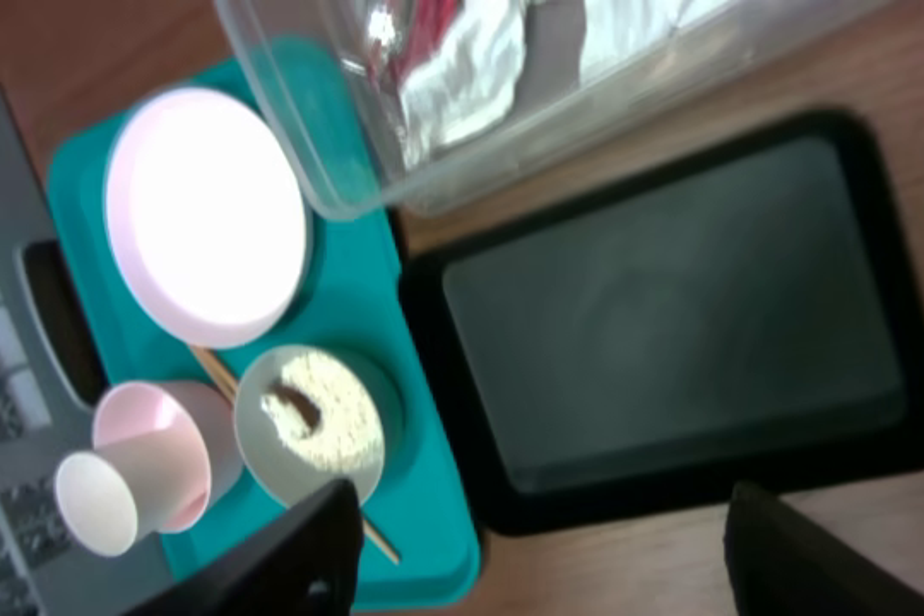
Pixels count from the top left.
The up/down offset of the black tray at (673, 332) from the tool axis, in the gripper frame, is 3.3 inches down.
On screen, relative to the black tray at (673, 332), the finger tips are lower.
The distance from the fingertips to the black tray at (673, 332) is 10.0 inches.
